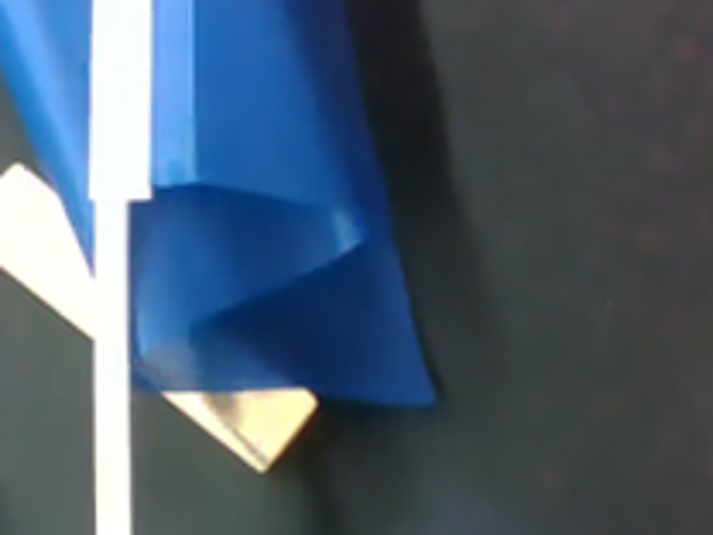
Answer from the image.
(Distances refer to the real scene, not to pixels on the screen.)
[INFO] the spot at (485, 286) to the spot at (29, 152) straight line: 9.9 cm
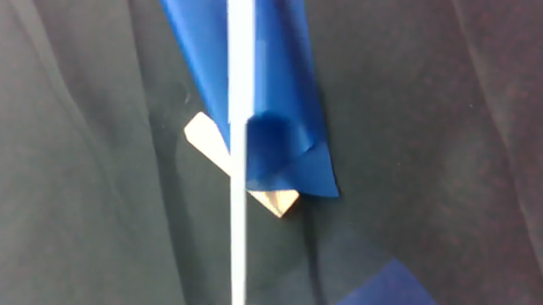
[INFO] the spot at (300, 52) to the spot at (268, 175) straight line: 8.7 cm
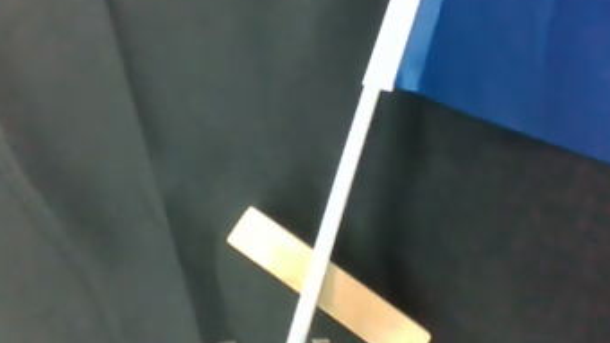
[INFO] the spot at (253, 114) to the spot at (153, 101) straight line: 3.9 cm
